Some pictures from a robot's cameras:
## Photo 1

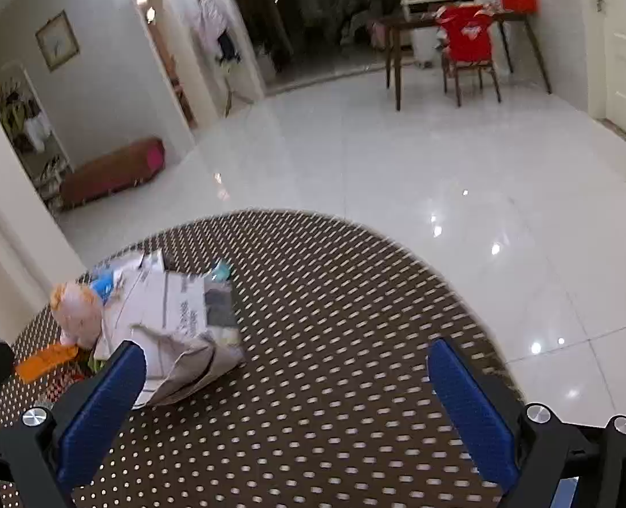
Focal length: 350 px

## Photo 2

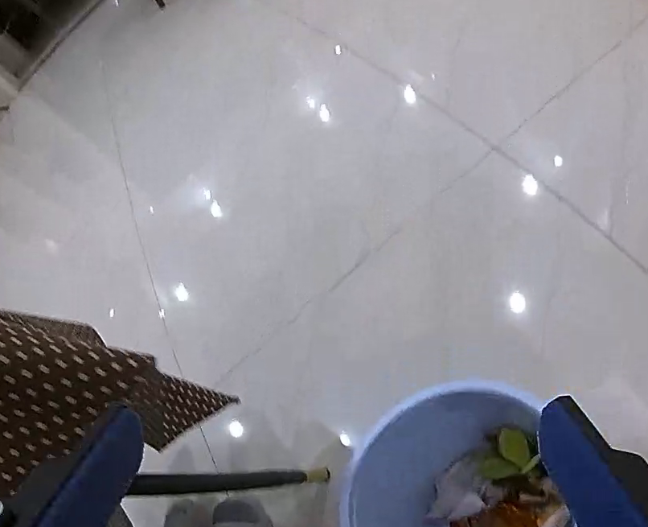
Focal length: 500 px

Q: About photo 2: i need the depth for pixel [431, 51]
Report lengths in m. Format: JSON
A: {"value_m": 1.13}
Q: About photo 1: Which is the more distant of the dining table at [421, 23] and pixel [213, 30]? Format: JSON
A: {"value": "pixel [213, 30]"}
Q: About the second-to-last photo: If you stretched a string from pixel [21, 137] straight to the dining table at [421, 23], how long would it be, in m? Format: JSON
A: {"value_m": 4.19}
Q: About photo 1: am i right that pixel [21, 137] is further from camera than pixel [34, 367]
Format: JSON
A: {"value": true}
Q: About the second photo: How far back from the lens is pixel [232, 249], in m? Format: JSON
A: {"value_m": 1.14}
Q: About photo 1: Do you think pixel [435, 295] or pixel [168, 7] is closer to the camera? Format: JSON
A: {"value": "pixel [435, 295]"}
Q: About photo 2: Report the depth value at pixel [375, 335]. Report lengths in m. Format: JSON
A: {"value_m": 0.85}
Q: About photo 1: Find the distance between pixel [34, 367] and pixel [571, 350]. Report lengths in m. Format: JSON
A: {"value_m": 1.20}
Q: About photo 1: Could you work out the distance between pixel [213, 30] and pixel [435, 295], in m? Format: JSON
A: {"value_m": 4.47}
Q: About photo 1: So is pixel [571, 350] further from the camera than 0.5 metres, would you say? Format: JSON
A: {"value": true}
